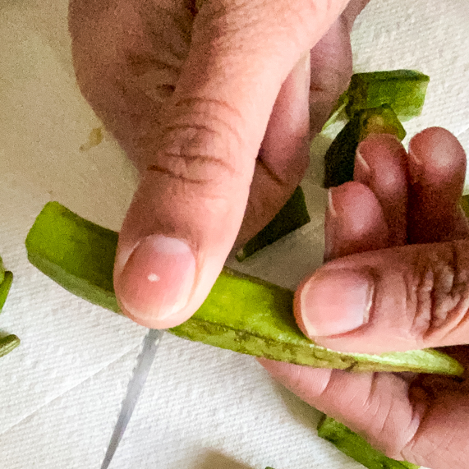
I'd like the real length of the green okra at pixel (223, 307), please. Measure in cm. approx. 8.4 centimetres
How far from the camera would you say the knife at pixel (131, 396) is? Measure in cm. approx. 22.5 centimetres
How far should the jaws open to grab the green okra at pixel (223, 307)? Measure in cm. approx. 1.4 centimetres
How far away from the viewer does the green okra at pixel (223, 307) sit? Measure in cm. approx. 17.2 centimetres
